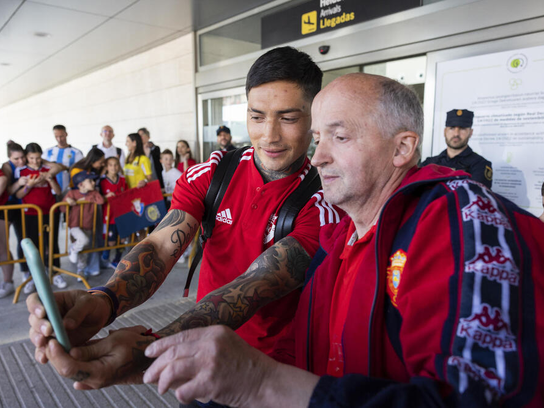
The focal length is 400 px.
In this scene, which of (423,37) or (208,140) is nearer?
(423,37)

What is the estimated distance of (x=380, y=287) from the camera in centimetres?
91

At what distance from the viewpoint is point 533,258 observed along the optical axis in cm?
79

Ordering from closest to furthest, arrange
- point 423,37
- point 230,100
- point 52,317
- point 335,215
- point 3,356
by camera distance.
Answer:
point 52,317 → point 335,215 → point 3,356 → point 423,37 → point 230,100

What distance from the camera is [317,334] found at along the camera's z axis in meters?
1.16

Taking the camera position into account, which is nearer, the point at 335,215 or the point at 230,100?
the point at 335,215

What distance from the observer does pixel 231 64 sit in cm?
676

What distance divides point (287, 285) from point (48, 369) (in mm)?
2641

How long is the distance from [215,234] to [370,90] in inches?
32.9

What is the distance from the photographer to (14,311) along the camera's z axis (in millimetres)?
4288

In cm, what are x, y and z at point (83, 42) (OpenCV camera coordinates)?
(-397, -341, 841)

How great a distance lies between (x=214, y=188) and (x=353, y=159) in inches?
26.8

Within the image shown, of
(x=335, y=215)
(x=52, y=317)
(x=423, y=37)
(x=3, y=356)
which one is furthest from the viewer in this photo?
(x=423, y=37)

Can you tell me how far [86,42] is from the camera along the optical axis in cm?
841

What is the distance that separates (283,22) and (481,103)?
10.5ft

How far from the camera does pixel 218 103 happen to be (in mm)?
7402

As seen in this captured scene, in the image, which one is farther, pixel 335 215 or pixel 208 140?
pixel 208 140

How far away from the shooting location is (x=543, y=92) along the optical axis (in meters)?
3.37

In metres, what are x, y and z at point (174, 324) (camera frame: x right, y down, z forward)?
(-0.27, 0.34, 1.12)

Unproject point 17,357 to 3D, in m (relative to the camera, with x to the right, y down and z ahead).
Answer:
(-2.08, 1.25, 3.24)

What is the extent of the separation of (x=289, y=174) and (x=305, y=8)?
459 centimetres

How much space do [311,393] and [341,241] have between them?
1.71 ft

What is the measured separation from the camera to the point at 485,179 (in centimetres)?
358
